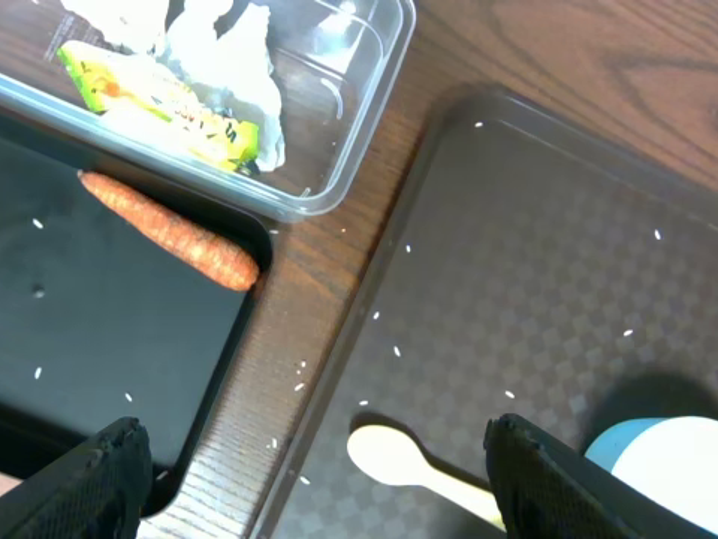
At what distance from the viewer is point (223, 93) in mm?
306

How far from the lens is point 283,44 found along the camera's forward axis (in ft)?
1.104

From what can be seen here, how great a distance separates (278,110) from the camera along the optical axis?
318mm

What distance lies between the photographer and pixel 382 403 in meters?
0.329

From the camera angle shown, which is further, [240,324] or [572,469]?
[240,324]

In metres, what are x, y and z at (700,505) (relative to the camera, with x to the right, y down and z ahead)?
(0.213, 0.148, 0.323)

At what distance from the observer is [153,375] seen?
0.993 ft

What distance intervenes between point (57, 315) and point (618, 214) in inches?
15.67

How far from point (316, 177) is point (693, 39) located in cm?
32.1

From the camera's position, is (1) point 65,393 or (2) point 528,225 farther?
(2) point 528,225

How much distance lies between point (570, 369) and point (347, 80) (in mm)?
258

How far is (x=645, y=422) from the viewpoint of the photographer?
0.328 m

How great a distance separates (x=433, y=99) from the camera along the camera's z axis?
0.359m

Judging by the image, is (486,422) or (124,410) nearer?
(124,410)

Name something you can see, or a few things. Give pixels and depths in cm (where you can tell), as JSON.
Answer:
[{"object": "tissue", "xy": [219, 45], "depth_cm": 29.7}, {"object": "brown serving tray", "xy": [536, 285], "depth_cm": 35.8}, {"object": "clear tub", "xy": [349, 142]}, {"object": "orange carrot stick", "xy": [169, 229], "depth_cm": 29.3}]

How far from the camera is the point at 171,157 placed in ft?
0.845

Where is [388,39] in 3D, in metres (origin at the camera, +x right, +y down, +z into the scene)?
(0.020, -0.167, 0.356)

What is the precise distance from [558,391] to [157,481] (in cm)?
27.7
